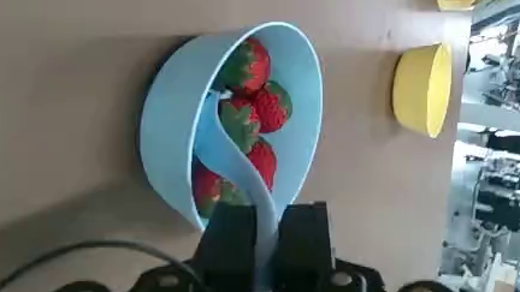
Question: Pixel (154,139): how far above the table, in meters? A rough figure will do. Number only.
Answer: 0.02

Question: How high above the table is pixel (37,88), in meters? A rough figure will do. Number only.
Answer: 0.00

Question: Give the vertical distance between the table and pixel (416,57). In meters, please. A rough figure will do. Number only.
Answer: 0.02

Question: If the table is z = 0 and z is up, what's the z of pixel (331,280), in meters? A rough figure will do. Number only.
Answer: 0.14

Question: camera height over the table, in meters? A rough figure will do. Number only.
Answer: 0.18

